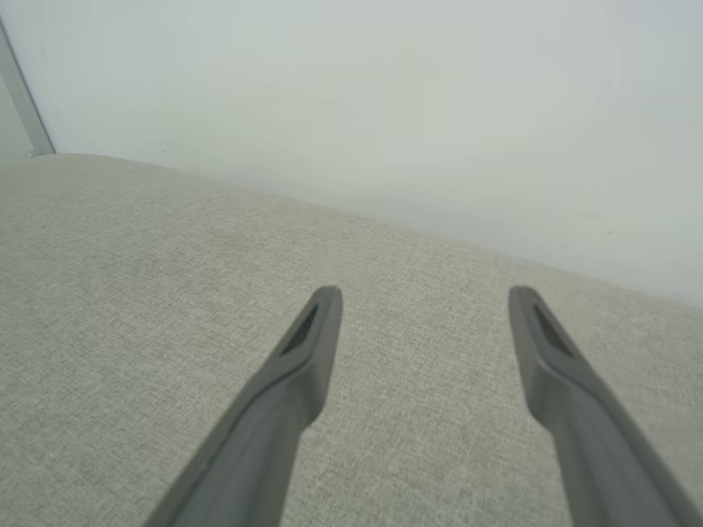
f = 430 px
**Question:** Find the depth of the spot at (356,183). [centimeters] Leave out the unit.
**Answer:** 56.2

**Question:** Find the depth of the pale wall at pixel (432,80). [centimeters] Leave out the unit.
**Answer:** 44.1

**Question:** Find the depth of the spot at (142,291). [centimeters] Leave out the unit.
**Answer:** 28.5

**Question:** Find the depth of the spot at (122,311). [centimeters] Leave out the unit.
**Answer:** 26.8

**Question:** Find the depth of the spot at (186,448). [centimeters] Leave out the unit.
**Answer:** 18.9

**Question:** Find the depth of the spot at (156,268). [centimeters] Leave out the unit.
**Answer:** 30.8

